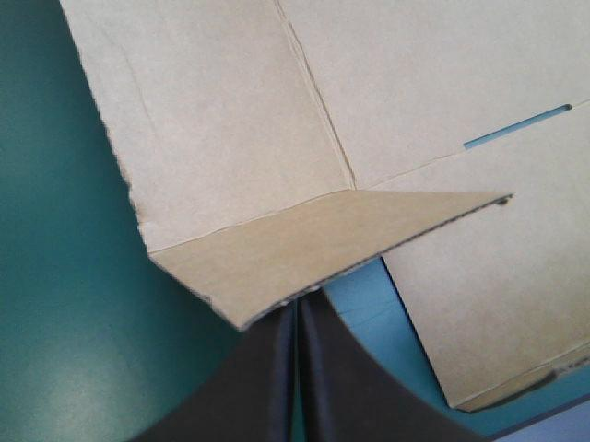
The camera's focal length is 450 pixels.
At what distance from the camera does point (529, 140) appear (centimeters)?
22.8
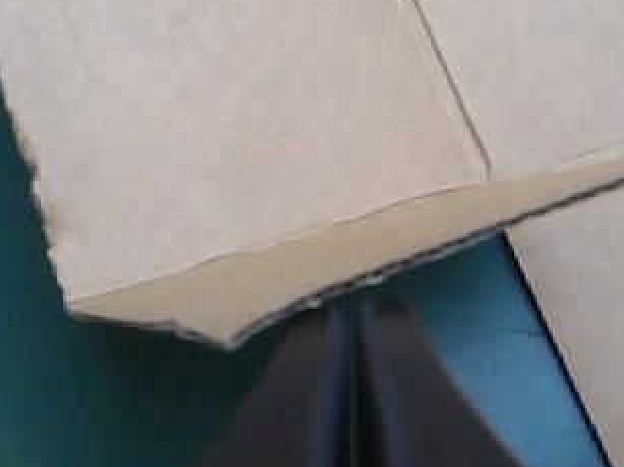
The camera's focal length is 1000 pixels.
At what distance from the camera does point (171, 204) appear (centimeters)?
23.2
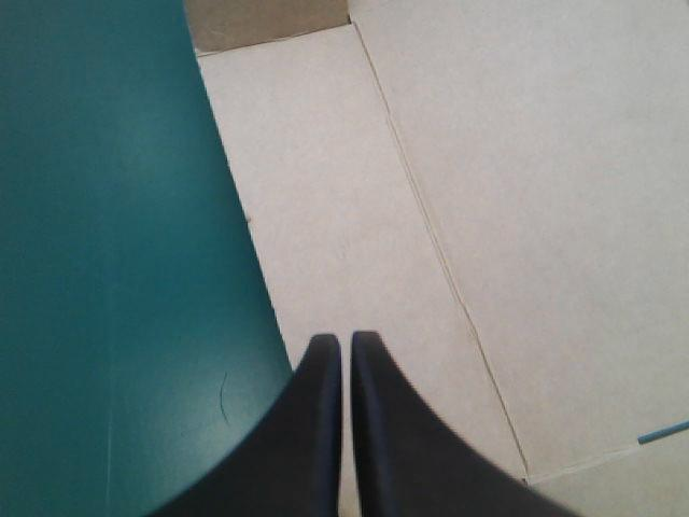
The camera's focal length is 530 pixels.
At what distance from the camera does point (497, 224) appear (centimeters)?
30.5
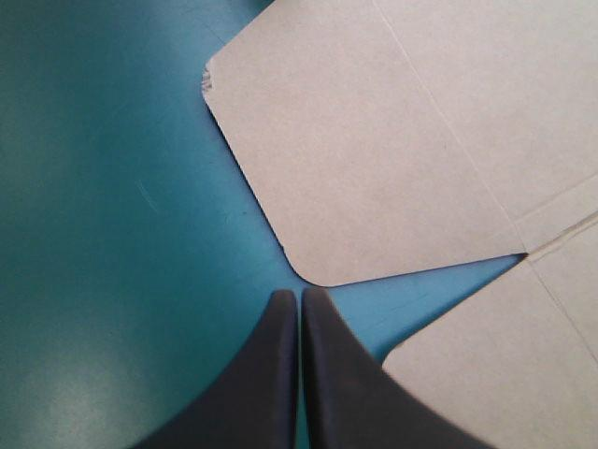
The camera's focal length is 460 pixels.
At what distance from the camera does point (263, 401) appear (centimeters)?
7.0
